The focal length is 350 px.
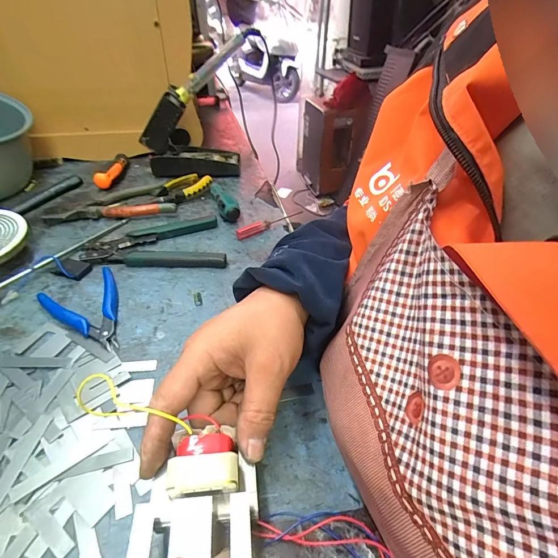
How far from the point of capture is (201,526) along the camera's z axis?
204mm

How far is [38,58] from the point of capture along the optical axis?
0.543 metres

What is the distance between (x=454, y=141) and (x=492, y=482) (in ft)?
0.502

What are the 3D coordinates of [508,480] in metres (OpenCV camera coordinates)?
(0.091, 0.080, 0.140)

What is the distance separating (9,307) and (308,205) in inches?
83.04

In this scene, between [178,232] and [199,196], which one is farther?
[199,196]

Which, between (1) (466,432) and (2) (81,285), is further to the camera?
(2) (81,285)

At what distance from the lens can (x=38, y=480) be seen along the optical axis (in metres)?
0.260

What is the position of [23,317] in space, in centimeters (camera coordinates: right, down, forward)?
(-27.8, 4.2, 38.5)

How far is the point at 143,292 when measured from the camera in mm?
420

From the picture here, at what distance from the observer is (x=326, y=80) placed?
2.528m

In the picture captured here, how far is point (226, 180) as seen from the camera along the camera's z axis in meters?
0.659

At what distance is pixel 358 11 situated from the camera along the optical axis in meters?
2.178

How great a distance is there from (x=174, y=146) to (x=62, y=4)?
0.978 ft

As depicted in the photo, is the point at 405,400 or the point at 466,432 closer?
the point at 466,432

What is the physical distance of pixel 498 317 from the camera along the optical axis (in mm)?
157

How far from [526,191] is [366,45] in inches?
98.24

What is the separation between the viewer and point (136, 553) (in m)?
0.194

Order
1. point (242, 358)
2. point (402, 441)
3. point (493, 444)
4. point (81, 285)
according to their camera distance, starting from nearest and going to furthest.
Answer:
1. point (493, 444)
2. point (402, 441)
3. point (242, 358)
4. point (81, 285)

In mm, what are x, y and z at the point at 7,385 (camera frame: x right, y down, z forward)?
(-245, 96, 319)

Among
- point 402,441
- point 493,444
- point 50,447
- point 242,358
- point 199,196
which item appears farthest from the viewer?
point 199,196

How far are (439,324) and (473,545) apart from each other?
0.095 metres

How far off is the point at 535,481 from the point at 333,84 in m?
2.896
